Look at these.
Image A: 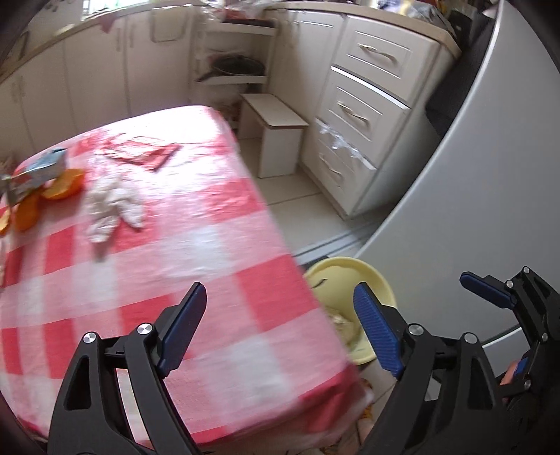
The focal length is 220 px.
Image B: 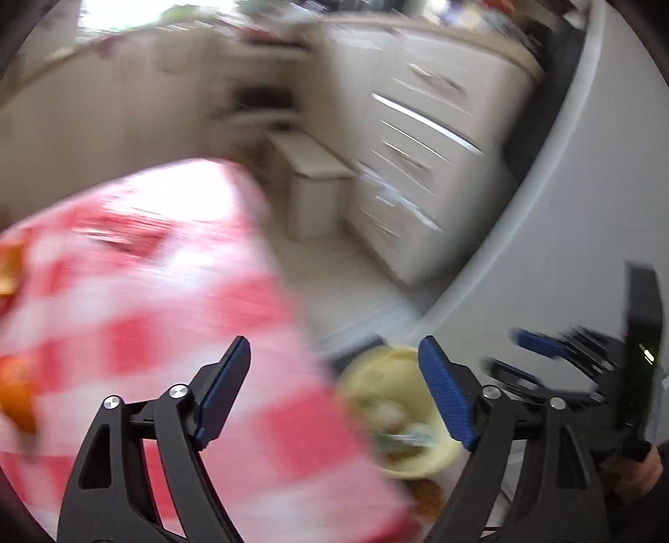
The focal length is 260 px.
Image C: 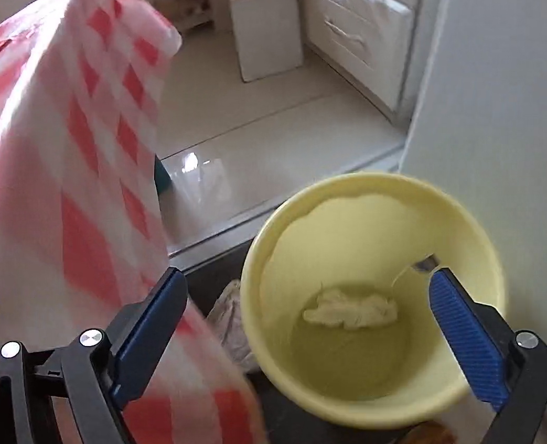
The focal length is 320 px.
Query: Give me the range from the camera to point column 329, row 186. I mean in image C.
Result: around 29.5cm
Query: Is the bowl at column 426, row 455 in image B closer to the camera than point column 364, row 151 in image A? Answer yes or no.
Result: yes
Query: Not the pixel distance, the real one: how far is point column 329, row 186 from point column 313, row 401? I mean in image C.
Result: around 18.8cm
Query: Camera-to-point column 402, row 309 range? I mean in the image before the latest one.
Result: around 80.8cm
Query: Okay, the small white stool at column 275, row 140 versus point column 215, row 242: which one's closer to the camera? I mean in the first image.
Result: point column 215, row 242
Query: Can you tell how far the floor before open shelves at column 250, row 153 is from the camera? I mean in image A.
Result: around 102.3cm
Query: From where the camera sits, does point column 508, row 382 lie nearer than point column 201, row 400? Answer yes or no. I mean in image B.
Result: no
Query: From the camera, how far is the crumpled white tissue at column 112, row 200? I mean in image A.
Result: around 19.8cm
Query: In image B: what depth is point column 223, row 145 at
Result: around 93.3cm
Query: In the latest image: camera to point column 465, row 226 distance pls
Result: around 24.3cm
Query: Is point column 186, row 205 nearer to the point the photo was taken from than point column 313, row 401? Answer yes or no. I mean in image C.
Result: no
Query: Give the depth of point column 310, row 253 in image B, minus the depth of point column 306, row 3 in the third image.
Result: 22.6cm
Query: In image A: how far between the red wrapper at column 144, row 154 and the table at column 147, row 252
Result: around 16.9cm
